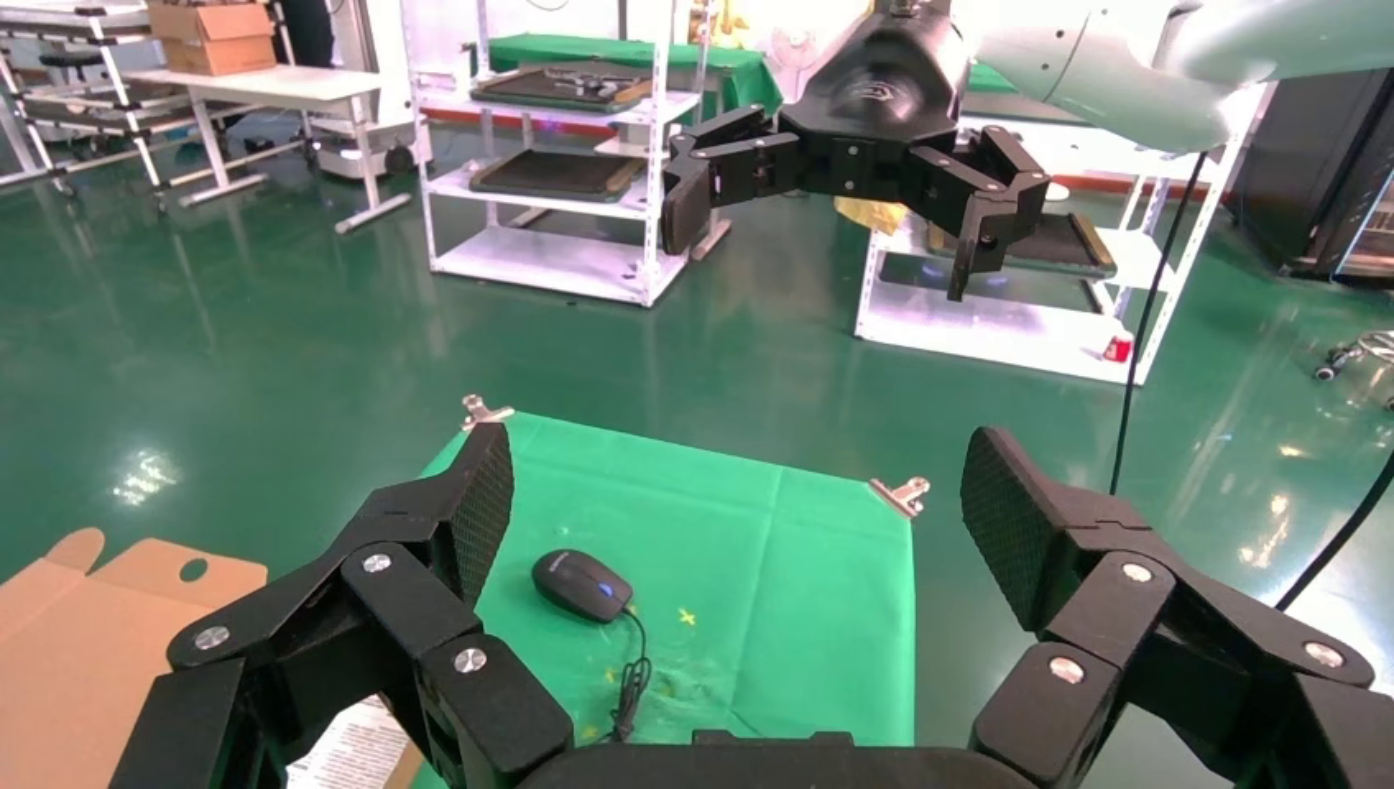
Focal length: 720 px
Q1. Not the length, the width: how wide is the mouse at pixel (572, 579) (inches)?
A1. The mouse at pixel (572, 579): about 2.2 in.

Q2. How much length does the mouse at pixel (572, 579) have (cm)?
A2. Estimated 9.6 cm.

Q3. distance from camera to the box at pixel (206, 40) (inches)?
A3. The depth is 118.6 in.

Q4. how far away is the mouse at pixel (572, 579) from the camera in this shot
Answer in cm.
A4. About 68.5 cm from the camera.

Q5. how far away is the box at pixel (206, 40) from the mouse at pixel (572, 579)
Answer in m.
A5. ~3.499 m

